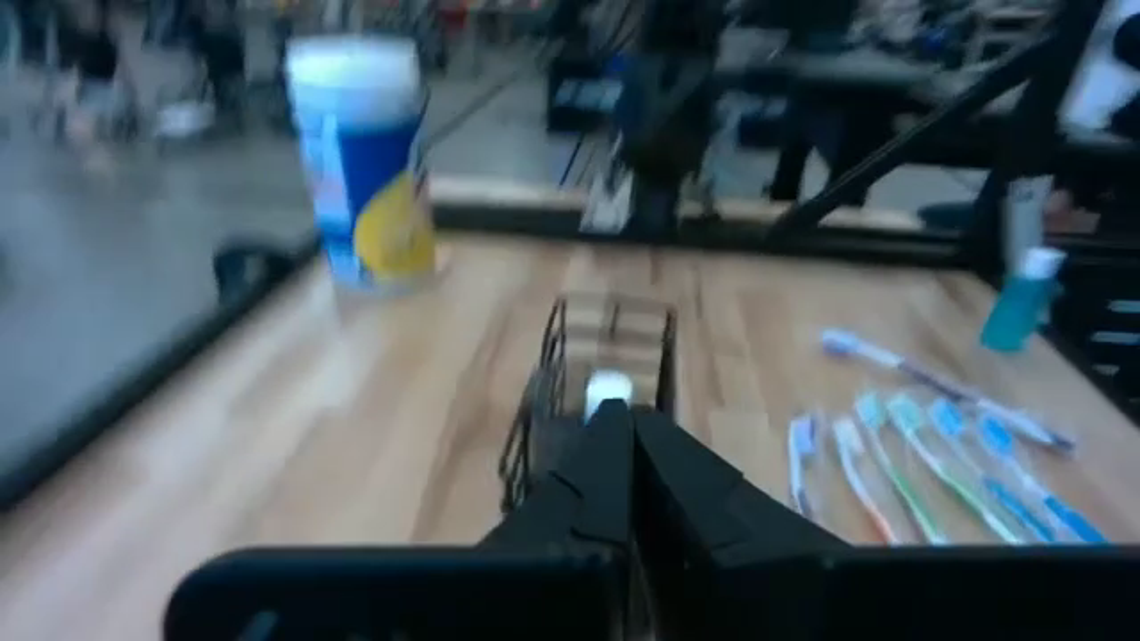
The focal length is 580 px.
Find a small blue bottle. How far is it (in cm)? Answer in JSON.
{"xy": [1026, 294], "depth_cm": 48.5}
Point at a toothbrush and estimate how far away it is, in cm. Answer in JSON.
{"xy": [841, 340], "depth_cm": 49.6}
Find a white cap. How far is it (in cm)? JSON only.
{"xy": [1042, 259], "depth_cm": 47.4}
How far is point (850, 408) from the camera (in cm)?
43.4
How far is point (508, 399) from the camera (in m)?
0.43
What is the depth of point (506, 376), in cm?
45.7
